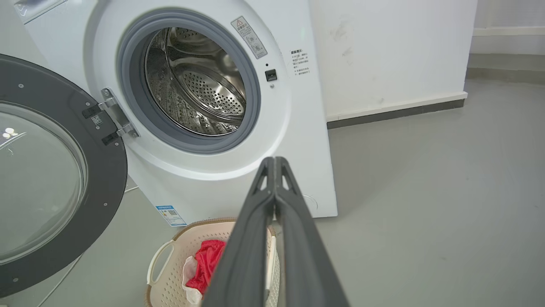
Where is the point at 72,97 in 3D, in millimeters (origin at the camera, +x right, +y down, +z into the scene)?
(-434, -118, 451)

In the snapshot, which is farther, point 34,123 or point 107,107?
point 107,107

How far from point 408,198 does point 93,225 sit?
0.90m

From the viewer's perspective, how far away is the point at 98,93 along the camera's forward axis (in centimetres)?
52.2

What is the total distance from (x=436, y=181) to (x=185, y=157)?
0.81 m

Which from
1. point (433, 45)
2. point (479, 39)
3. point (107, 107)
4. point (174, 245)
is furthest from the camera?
point (479, 39)

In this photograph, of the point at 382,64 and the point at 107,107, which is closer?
the point at 107,107

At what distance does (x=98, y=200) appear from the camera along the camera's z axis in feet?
1.66

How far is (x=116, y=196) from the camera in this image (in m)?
0.54

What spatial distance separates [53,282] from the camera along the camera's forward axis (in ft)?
2.51

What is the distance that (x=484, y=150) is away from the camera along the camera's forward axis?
73.0cm

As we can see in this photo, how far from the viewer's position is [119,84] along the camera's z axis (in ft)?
1.67

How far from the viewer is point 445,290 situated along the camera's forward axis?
452mm

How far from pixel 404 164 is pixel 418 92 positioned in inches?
16.15

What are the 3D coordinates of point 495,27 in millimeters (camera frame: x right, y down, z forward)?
(1254, -687, 1083)

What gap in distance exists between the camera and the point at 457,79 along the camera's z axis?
0.91 m

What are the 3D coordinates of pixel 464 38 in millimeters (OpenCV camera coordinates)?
(797, -461, 820)

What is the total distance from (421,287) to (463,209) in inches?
11.09

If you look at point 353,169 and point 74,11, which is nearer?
point 74,11

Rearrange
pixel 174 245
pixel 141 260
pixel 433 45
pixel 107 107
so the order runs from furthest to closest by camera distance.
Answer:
pixel 433 45
pixel 141 260
pixel 174 245
pixel 107 107

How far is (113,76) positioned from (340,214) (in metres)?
0.75

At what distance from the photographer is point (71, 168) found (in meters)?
0.46

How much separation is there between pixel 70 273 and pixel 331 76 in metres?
1.36
